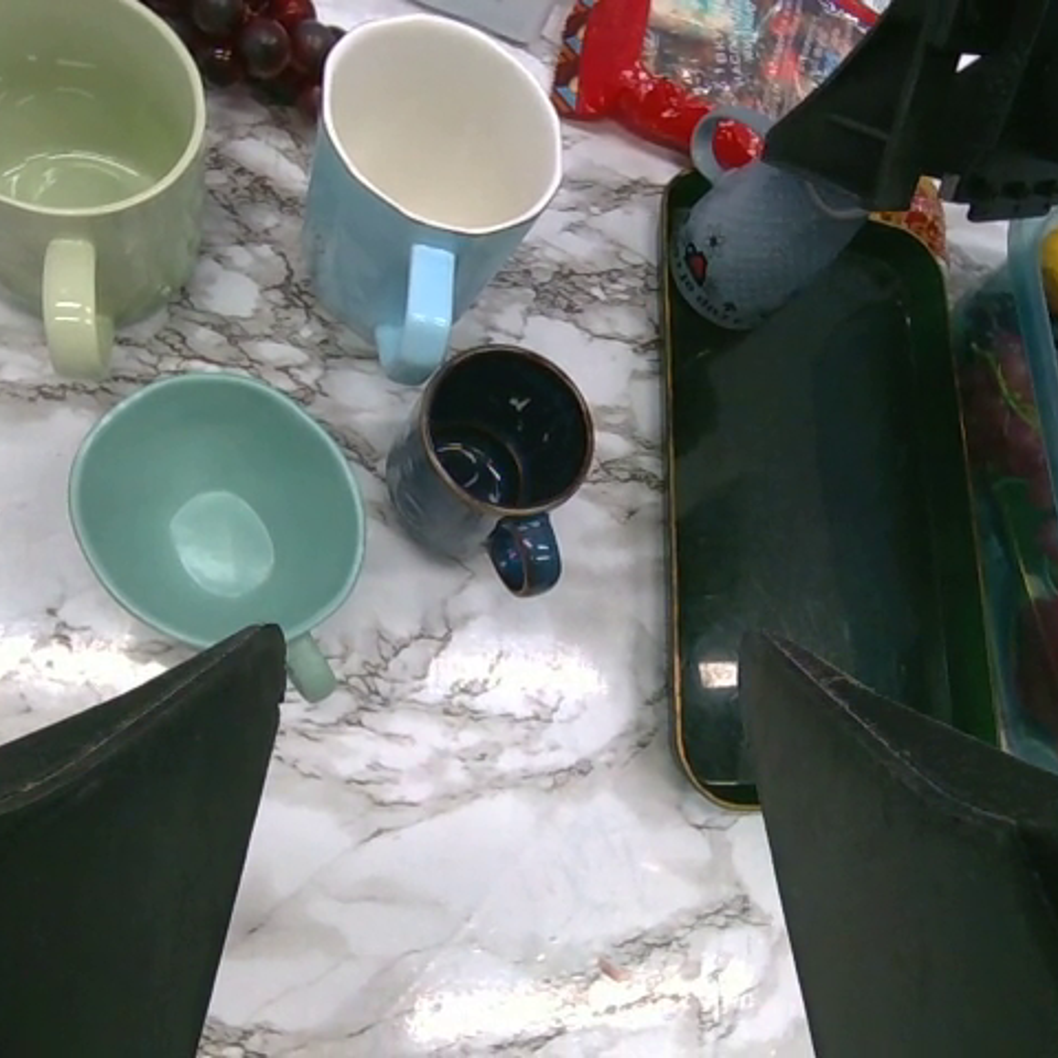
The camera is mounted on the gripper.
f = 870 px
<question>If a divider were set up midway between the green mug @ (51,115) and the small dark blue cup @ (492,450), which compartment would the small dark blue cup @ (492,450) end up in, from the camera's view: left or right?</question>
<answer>Right</answer>
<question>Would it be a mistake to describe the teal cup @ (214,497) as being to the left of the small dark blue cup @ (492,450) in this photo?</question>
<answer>No</answer>
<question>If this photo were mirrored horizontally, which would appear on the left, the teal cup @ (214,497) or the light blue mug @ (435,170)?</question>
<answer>The light blue mug</answer>
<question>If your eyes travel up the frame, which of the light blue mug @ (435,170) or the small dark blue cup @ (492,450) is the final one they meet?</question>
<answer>The light blue mug</answer>
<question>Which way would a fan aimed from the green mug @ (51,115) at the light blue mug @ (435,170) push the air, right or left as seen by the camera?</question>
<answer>Right</answer>
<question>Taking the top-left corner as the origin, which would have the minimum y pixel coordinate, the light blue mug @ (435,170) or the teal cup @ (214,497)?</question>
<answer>The light blue mug</answer>
